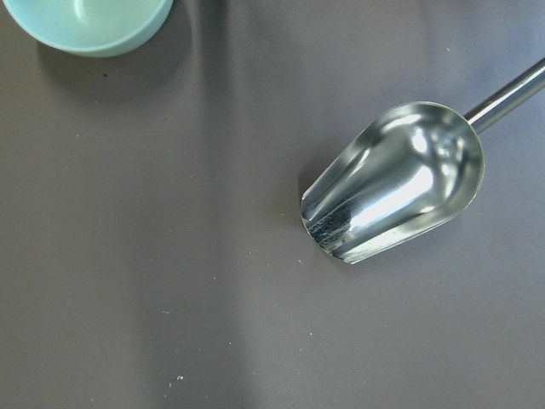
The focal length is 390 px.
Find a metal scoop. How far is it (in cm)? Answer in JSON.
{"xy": [392, 192], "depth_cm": 32.6}
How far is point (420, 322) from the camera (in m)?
0.346
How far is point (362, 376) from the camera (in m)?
0.345
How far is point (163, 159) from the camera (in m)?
0.345
